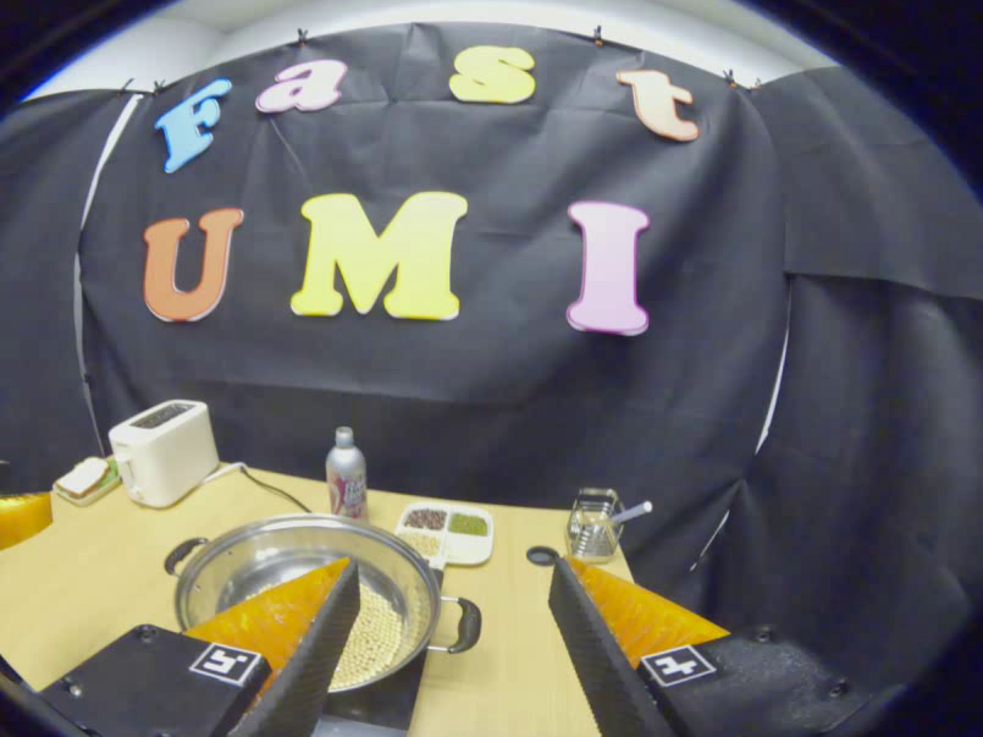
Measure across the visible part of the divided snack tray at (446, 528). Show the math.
Physical span ~ 15.9 cm
Opposite edges: (396, 528), (491, 539)
Apparent span = sqrt((491 - 396)**2 + (539 - 528)**2) = 96 px
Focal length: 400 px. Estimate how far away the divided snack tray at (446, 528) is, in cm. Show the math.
Depth = focal length * physical span / apparent span = 400 * 15.9 / 96 = 66.2 cm
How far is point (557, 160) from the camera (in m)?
0.647
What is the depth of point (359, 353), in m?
0.806
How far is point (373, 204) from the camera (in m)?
0.717
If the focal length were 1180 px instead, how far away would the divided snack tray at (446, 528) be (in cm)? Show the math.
Depth = focal length * physical span / apparent span = 1180 * 15.9 / 96 = 195.4 cm
